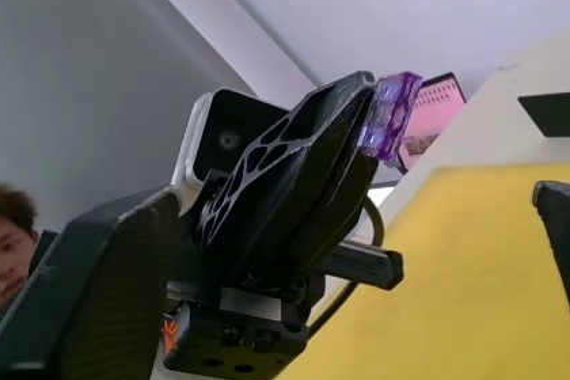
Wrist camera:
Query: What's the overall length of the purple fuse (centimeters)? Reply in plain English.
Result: The maximum extent of the purple fuse is roughly 1.9 centimeters.
